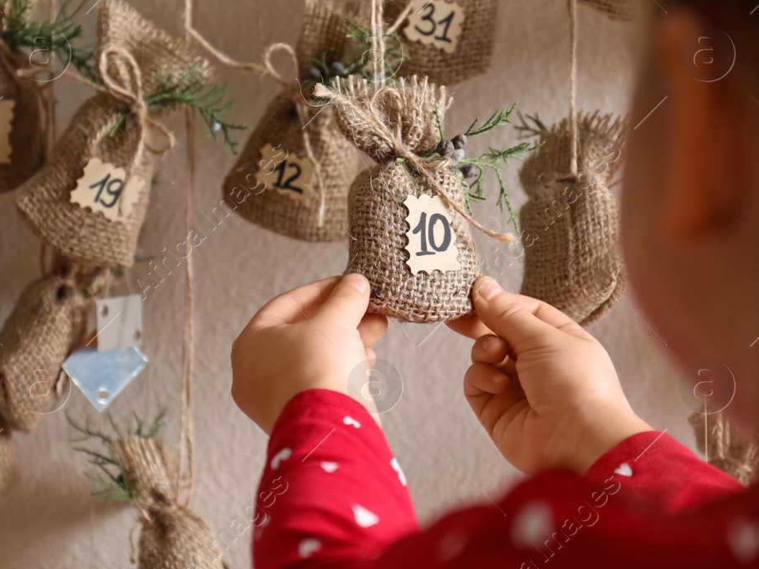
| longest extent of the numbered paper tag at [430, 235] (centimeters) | 3 |
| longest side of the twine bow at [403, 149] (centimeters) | 10 |
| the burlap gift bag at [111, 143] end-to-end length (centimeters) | 13 |
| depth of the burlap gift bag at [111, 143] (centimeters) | 75 |
